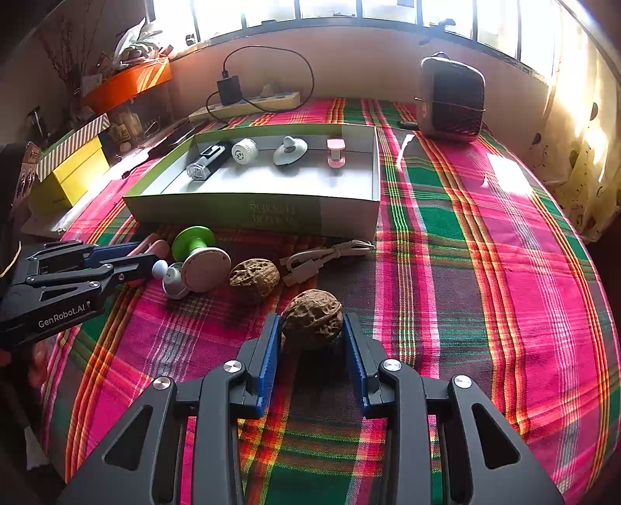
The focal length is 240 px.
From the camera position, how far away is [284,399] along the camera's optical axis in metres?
0.105

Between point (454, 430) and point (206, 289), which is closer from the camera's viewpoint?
point (454, 430)

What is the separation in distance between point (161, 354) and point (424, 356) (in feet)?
0.511

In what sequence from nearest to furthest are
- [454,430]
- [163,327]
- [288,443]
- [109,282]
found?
[454,430]
[288,443]
[109,282]
[163,327]

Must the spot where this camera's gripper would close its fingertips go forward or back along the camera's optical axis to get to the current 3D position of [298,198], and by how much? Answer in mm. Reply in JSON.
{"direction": "forward", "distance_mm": 19}

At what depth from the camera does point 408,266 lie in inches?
5.97

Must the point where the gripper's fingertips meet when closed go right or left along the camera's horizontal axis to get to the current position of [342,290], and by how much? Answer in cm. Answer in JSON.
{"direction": "right", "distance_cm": 2.0}

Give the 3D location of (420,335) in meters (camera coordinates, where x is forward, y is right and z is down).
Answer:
(0.120, 0.063, 0.042)

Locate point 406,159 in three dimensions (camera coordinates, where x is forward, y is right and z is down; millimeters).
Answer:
(247, 116, -120)

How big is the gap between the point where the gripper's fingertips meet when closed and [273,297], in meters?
0.031

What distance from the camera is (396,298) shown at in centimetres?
13.7

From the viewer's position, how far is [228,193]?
0.508 ft

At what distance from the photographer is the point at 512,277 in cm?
13.4

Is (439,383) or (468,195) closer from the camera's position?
(439,383)

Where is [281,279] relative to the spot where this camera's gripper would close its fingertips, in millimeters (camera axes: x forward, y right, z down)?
(23, -19, -24)

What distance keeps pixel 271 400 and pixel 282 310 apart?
0.053 metres

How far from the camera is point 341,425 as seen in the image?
0.094 metres

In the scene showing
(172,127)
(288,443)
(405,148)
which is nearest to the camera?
(288,443)

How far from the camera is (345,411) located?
0.099 m

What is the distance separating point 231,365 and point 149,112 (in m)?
0.688

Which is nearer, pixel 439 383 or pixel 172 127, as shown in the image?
pixel 439 383

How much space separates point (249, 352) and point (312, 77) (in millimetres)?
597

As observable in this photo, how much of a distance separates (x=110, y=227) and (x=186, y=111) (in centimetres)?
52.6

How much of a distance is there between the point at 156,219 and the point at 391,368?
233mm

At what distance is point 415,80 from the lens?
400 mm

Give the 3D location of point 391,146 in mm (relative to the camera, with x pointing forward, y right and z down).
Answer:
(271, 107, -148)

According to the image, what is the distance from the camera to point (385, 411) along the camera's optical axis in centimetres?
6.5
